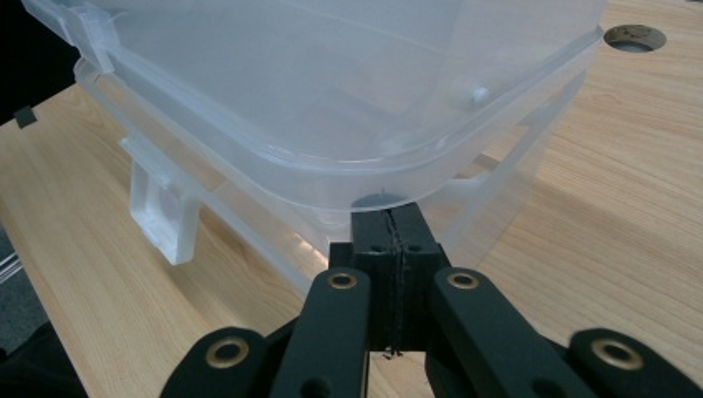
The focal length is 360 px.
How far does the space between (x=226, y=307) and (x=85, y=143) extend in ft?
0.956

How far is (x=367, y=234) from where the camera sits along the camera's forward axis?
91 mm

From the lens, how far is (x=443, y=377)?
0.071m

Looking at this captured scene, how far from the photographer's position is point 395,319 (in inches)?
3.29

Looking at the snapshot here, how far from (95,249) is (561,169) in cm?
37.4

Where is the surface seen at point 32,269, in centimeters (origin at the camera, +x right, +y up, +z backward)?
(-26.2, -5.7, -29.4)

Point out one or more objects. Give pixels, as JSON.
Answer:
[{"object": "lid", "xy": [347, 179]}]

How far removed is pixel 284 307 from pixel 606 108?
298mm

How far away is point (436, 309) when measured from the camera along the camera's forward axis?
2.82 inches

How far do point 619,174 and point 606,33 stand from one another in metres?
0.186

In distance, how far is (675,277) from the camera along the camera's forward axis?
0.206 metres

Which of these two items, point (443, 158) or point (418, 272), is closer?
point (418, 272)

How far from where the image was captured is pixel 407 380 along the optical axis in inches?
7.79

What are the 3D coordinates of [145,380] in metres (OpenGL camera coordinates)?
(-0.128, -0.113, -0.223)

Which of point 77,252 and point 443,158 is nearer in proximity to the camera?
point 443,158

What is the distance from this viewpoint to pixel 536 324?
204 millimetres

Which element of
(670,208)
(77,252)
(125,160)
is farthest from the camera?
(125,160)

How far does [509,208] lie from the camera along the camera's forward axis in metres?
0.233
